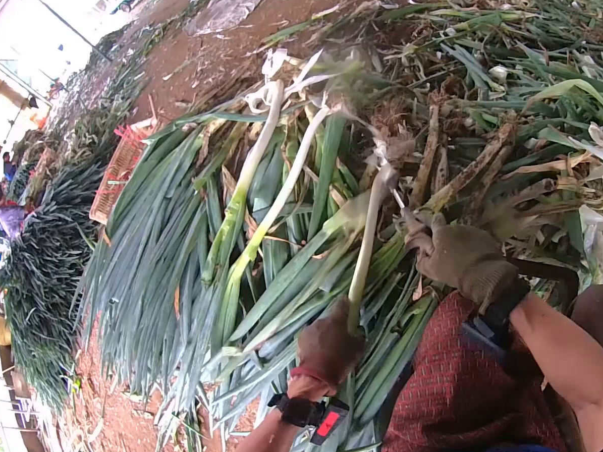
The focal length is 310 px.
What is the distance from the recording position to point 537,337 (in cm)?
24.5

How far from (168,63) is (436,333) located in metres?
2.957

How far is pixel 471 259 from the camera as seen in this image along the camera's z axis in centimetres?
32.1

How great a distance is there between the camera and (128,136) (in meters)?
1.425

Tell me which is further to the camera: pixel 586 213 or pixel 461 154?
pixel 461 154

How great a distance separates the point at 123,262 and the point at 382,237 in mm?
656

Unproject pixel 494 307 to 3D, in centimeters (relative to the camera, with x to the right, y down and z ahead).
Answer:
(20.5, 8.8, 27.9)

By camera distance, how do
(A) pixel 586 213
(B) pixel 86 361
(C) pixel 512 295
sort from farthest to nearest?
(B) pixel 86 361, (A) pixel 586 213, (C) pixel 512 295

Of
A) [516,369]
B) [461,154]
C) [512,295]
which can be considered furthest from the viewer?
[461,154]

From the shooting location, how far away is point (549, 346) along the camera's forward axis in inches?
9.16

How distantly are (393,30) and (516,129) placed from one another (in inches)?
41.41

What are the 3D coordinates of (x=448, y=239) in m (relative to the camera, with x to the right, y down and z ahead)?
(0.191, 0.017, 0.377)

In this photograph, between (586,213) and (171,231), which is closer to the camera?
(586,213)

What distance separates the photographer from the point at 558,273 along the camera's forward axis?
0.459 metres

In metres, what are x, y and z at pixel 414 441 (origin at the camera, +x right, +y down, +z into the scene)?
(0.140, 0.288, 0.321)

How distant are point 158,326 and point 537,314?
0.775m

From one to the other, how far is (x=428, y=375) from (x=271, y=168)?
49.0 centimetres

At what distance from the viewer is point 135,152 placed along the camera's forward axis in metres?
1.454

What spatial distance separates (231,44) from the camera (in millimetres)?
1928

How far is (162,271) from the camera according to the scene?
64.5 cm

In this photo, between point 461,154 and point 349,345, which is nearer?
point 349,345

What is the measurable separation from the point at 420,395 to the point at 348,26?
5.473 feet

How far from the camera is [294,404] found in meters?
0.331
